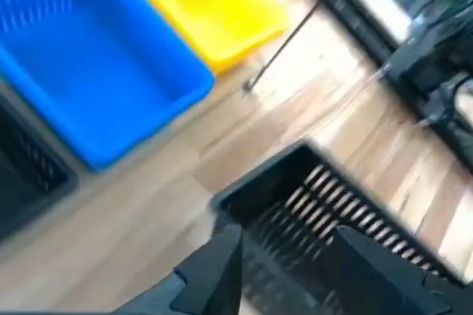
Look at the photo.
- Which way is the yellow basket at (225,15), left or right of the gripper jaws?
- Should be left.
- Forward distance along the gripper's pointing direction, fingertips to the yellow basket in cm?
- About 35.7 centimetres, forward only.
